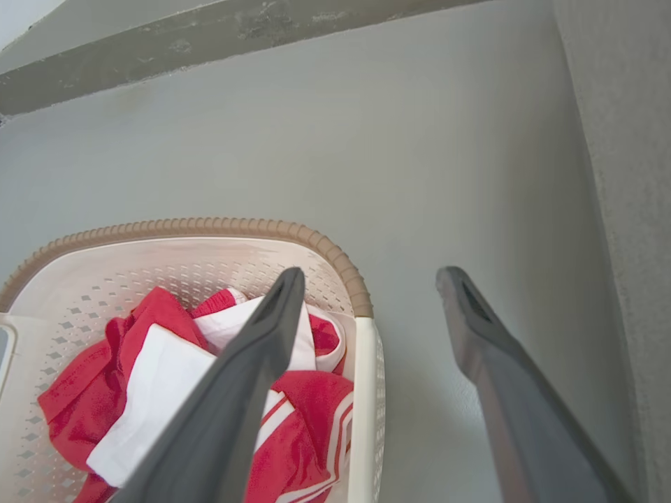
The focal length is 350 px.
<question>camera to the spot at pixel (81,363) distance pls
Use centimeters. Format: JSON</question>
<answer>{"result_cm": 30.0}</answer>
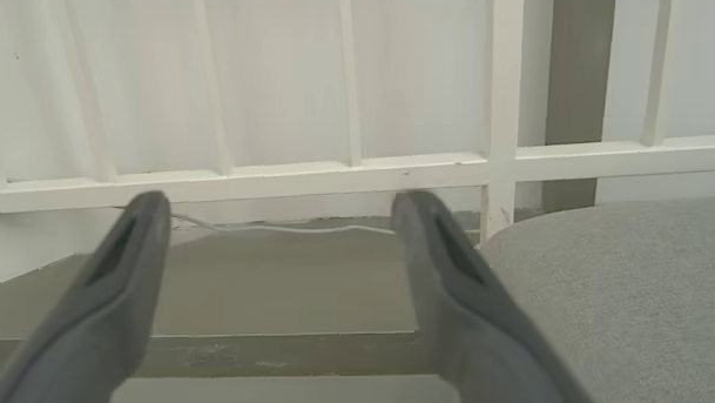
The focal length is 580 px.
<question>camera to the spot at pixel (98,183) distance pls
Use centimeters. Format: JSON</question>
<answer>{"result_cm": 84.7}</answer>
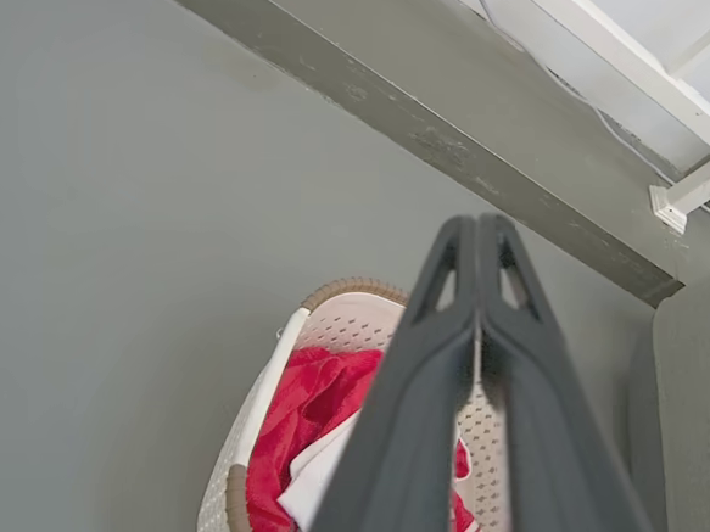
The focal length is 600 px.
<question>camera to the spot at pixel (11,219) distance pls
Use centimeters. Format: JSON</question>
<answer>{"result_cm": 50.5}</answer>
